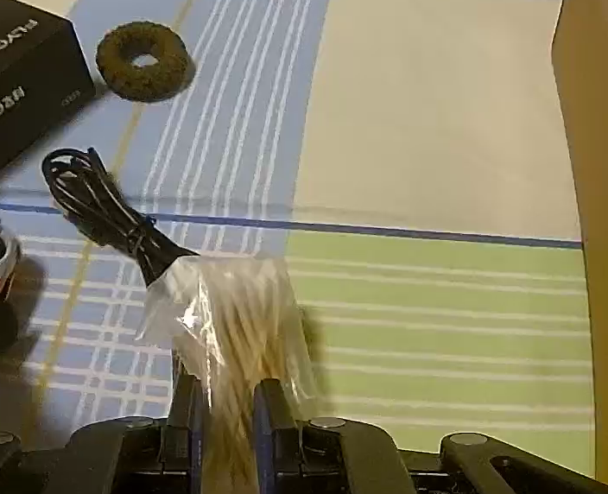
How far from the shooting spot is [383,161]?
0.26 metres

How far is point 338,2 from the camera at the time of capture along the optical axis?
331mm

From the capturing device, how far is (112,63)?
0.920ft

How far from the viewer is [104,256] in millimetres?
236

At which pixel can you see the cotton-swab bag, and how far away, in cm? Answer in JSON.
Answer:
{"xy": [238, 333], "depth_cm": 14.4}

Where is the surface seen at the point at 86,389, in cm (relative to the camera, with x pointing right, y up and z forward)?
(-7.2, -4.8, 20.3)

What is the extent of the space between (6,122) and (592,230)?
0.783ft

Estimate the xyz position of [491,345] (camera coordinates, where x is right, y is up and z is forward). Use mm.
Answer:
(65, -33, 213)

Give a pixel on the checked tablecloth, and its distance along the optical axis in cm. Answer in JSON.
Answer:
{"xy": [402, 57], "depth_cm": 30.2}

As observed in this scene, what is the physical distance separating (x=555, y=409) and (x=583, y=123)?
0.12 meters

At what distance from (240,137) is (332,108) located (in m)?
0.04

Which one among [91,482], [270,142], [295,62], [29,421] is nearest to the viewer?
[91,482]

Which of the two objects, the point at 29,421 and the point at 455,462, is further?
the point at 29,421

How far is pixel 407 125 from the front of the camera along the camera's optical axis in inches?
10.81

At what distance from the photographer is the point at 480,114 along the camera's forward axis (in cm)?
28.0

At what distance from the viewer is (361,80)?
29.2 cm

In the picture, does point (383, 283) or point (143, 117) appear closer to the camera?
point (383, 283)

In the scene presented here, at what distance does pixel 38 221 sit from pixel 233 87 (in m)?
0.11

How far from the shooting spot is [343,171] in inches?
10.20
